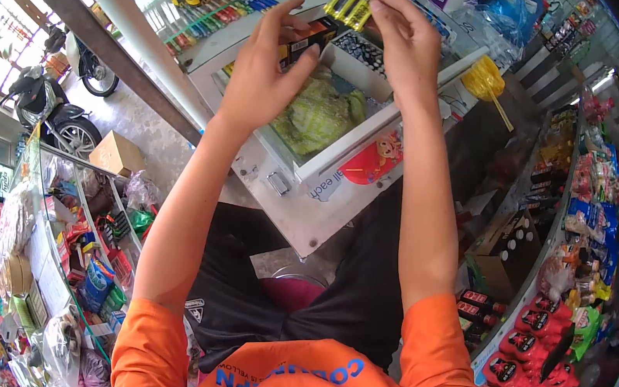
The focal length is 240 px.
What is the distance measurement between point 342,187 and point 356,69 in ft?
0.647

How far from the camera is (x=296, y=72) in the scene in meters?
0.224

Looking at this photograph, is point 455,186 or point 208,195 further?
point 455,186

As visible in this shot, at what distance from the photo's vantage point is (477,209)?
39.44 inches

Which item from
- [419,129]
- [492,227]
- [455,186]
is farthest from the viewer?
[455,186]

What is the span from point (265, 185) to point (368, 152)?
0.189 meters

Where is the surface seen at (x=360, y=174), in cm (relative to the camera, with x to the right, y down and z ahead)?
(8.9, -3.3, 40.8)

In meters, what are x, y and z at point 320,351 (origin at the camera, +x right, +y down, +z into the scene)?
(0.018, 0.224, 0.286)

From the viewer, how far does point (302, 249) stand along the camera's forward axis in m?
0.378

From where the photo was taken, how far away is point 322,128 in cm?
27.5

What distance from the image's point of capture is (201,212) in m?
0.237

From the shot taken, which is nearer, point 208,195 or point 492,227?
point 208,195

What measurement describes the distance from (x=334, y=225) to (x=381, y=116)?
19.6 cm

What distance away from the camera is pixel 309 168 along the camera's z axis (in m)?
0.251

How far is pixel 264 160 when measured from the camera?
41.4 cm

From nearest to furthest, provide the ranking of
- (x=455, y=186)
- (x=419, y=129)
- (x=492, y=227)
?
(x=419, y=129), (x=492, y=227), (x=455, y=186)

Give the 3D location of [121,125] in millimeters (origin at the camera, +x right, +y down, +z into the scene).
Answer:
(-1486, -573, 1414)

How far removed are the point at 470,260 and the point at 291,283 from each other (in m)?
0.733

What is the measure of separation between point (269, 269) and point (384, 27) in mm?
1251

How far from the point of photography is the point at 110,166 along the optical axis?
3.474 feet

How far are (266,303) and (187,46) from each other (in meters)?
0.492

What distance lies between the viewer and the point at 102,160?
107.5 cm
